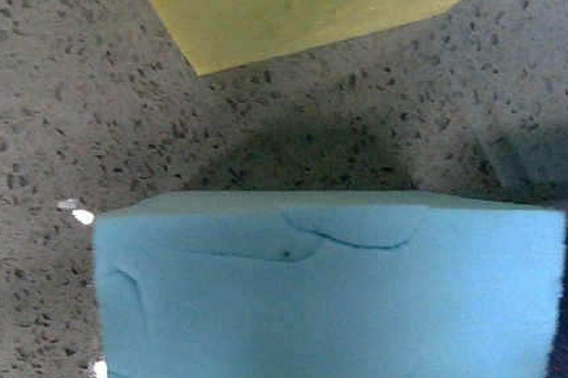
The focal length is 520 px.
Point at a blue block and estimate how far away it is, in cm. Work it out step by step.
Location: (326, 356)
Edge pixels: (110, 377), (543, 377)
Size in the image = 543 - 110 = 433 px
True size: about 5.7 cm
Depth = focal length * true size / size in the image = 520 * 5.7 / 433 = 6.8 cm
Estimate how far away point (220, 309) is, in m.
0.065
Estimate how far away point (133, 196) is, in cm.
12.3
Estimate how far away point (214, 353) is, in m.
0.066
